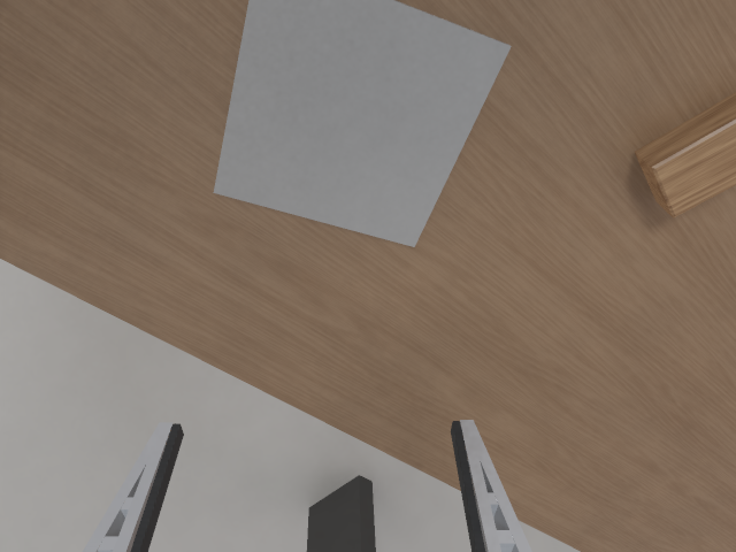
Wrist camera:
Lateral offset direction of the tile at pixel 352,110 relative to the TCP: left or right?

Right.

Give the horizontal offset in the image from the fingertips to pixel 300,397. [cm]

Left: 2.5 cm.

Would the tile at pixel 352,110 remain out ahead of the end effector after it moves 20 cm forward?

Nope.

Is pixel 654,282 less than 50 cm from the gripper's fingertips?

Yep.

